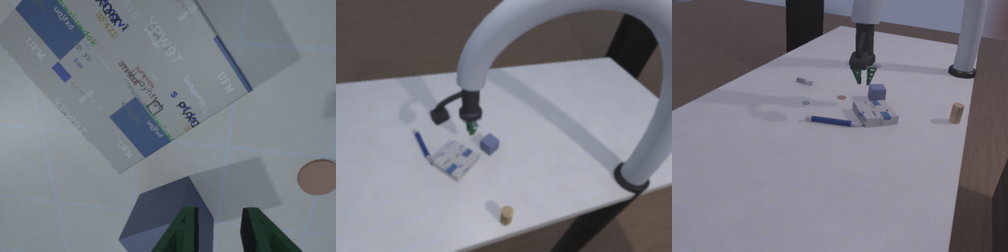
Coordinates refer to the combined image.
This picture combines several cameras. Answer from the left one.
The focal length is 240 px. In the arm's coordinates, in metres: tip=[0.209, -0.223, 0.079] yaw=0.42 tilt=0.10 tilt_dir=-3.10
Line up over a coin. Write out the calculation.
Coin: pixel (319, 177)
Where the gripper would land: (219, 147)
Offset right in the image ≈ 0.060 m
Offset up in the image ≈ -0.015 m
Image right, in the arm's axes = (cos(yaw), sin(yaw)) = (cos(0.42), sin(0.42)) = (0.913, 0.408)
Image up, in the arm's axes = (-sin(yaw), cos(yaw)) = (-0.408, 0.913)
Move = offset right × image right + offset up × image up = 0.060 × (0.913, 0.408) + (-0.015) × (-0.408, 0.913) = (0.061, 0.011) m
Goal = tip + move = (0.209, -0.223) + (0.061, 0.011) = (0.270, -0.212) m
Distance to move = √(0.061² + 0.011²) = 0.062 m
Lined up before the move (within 0.02 m)? 0.062 ≥ 0.02, so no
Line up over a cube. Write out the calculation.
Cube: pixel (162, 213)
Where the gripper would land: (219, 147)
Offset right in the image ≈ -0.031 m
Offset up in the image ≈ -0.028 m
Image right, in the arm's axes = (cos(yaw), sin(yaw)) = (cos(0.42), sin(0.42)) = (0.913, 0.408)
Image up, in the arm's axes = (-sin(yaw), cos(yaw)) = (-0.408, 0.913)
Move = offset right × image right + offset up × image up = -0.031 × (0.913, 0.408) + (-0.028) × (-0.408, 0.913) = (-0.017, -0.038) m
Goal = tip + move = (0.209, -0.223) + (-0.017, -0.038) = (0.192, -0.261) m
Distance to move = √((-0.017)² + (-0.038)²) = 0.042 m
Lined up before the move (within 0.02 m)? 0.042 ≥ 0.02, so no
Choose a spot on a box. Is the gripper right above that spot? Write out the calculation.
Box: pixel (124, 68)
Where the gripper would land: (219, 147)
Offset right in the image ≈ -0.046 m
Offset up in the image ≈ 0.050 m
Image right, in the arm's axes = (cos(yaw), sin(yaw)) = (cos(0.42), sin(0.42)) = (0.913, 0.408)
Image up, in the arm's axes = (-sin(yaw), cos(yaw)) = (-0.408, 0.913)
Move = offset right × image right + offset up × image up = -0.046 × (0.913, 0.408) + 0.050 × (-0.408, 0.913) = (-0.062, 0.027) m
Goal = tip + move = (0.209, -0.223) + (-0.062, 0.027) = (0.147, -0.196) m
Distance to move = √((-0.062)² + 0.027²) = 0.068 m
Lined up (within 0.02 m)? 0.068 ≥ 0.02, so no
